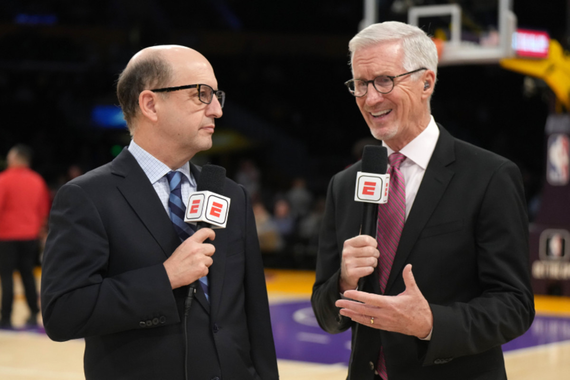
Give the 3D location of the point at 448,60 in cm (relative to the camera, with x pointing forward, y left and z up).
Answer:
(904, -207, 165)

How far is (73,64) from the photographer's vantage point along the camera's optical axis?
19.5m

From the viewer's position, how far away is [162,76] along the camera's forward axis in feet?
7.95

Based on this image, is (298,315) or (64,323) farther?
(298,315)

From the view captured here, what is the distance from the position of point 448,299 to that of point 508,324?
0.72ft

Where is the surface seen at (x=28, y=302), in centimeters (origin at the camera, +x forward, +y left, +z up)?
(838, 302, -133)

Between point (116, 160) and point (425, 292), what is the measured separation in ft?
3.80

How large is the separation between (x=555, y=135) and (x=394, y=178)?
893 cm

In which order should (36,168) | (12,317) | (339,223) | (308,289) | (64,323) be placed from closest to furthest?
(64,323) → (339,223) → (12,317) → (308,289) → (36,168)

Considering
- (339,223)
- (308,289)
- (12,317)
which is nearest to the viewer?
(339,223)

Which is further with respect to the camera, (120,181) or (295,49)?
(295,49)

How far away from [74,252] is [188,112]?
611 mm

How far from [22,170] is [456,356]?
7.54m

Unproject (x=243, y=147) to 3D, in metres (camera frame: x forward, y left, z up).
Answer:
(20.28, 1.17, 1.20)

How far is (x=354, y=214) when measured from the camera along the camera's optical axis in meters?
2.71

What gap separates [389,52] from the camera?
2564 mm

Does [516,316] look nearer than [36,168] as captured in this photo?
Yes

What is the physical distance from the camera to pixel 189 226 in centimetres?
245

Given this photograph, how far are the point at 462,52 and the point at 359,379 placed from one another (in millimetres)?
7361

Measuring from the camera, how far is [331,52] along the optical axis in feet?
66.3

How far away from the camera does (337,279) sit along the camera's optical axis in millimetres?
2520

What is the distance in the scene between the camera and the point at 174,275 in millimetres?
2236

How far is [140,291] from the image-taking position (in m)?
2.21
